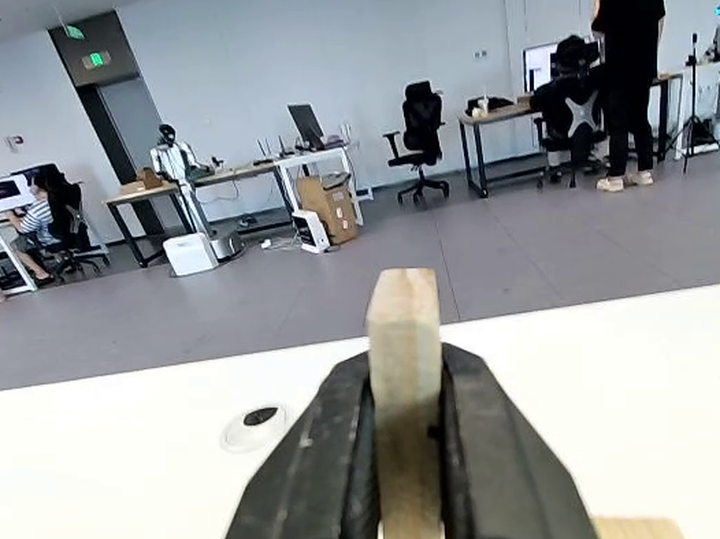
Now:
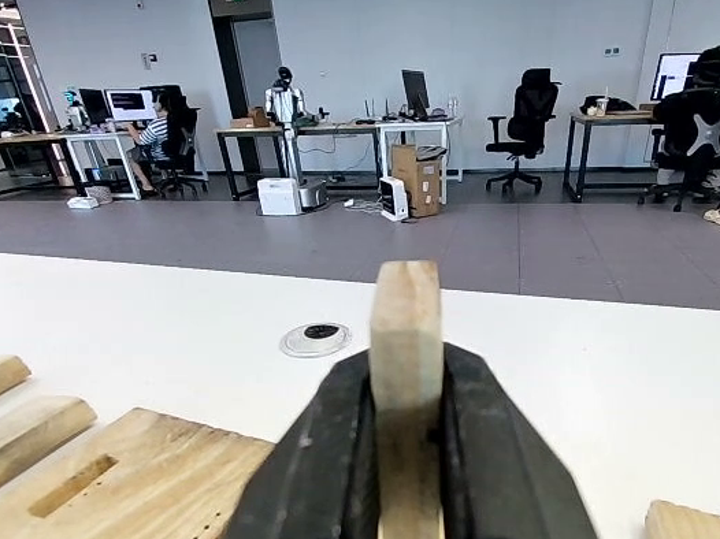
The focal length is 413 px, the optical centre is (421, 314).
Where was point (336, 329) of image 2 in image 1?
[274, 409]
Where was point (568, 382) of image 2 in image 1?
hidden
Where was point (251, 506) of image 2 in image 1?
on the gripper
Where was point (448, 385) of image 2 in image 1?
on the gripper
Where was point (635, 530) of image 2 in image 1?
out of view
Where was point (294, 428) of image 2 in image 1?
on the gripper
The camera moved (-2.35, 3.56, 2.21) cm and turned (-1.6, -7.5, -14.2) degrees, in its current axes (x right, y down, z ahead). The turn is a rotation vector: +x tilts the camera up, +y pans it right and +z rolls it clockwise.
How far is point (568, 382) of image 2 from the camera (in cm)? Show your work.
Same point in image 1: hidden, so can't triangulate
Depth ≈ 32.4 cm
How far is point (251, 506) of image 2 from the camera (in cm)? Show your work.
Same point in image 1: it moves with the camera, so can't triangulate
Depth ≈ 5.9 cm
